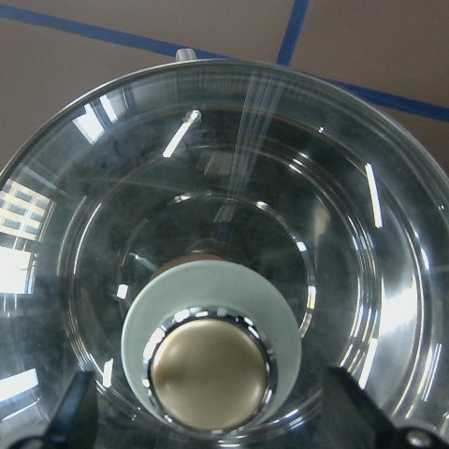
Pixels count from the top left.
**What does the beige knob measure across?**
Something like 38 mm.

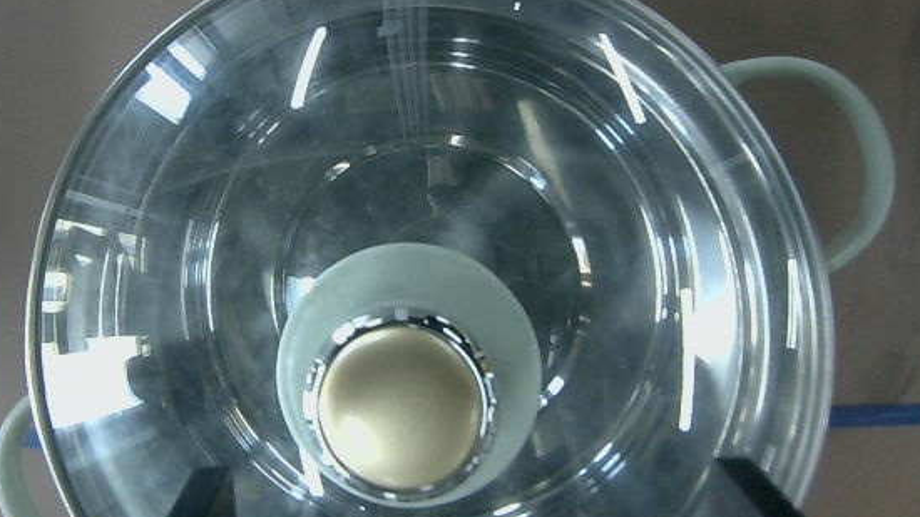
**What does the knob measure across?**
Something like 38 mm.

